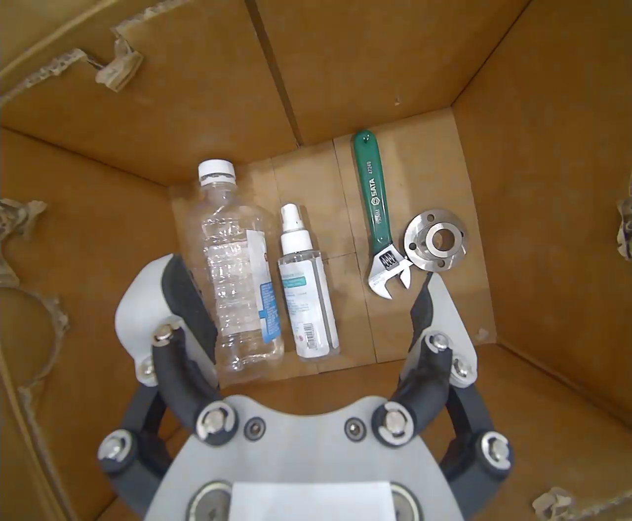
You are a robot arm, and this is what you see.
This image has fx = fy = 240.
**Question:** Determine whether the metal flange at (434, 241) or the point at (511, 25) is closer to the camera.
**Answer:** point at (511, 25)

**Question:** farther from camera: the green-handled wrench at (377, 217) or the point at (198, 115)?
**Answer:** green-handled wrench at (377, 217)

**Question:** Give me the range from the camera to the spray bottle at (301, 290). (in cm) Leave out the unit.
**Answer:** 19.6

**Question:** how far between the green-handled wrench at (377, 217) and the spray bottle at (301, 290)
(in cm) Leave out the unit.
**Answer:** 9.5

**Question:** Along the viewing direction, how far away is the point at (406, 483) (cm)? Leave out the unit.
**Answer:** 4.9

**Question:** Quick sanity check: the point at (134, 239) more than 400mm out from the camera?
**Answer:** no

